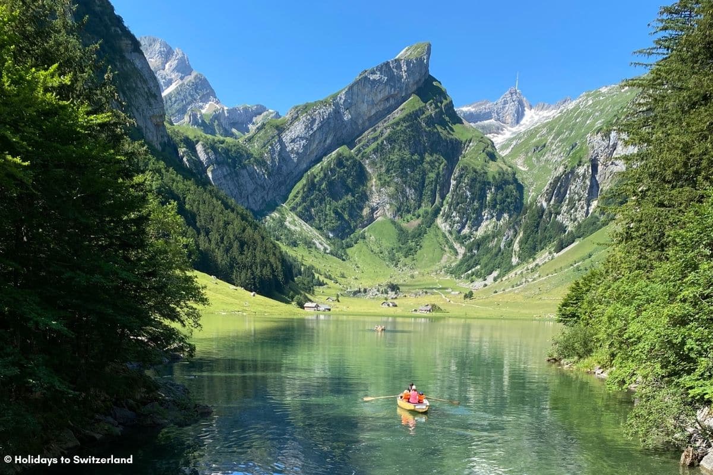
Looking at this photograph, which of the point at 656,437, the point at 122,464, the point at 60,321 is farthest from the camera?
the point at 656,437

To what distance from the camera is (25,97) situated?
67.9 ft

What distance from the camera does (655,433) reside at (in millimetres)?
31047

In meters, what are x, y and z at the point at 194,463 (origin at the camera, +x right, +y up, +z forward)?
(-10.62, -14.83, 29.67)

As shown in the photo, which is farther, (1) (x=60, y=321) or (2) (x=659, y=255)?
(2) (x=659, y=255)

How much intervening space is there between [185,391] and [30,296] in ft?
87.0

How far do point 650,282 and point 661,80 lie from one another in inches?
911

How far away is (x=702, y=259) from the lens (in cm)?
2766

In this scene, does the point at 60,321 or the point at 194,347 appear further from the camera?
the point at 194,347

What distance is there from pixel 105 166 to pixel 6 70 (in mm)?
6849

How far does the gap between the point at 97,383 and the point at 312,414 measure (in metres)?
19.5

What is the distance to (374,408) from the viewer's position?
4778cm

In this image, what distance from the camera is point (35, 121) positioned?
22703 millimetres

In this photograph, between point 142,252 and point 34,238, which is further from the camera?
point 142,252

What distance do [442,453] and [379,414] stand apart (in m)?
12.3

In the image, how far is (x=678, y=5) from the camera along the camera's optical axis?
43.2m

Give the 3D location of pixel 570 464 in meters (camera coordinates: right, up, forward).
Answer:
(15.31, -16.25, 32.44)

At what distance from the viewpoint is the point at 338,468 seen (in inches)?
1194

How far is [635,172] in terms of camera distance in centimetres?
4456

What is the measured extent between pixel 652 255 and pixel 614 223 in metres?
11.6

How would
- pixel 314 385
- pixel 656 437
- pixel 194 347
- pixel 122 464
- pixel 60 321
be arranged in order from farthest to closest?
pixel 314 385 > pixel 194 347 > pixel 656 437 > pixel 122 464 > pixel 60 321

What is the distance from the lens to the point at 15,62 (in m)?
28.8

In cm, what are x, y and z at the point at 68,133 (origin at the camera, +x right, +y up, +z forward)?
(-1608, 581, 2522)
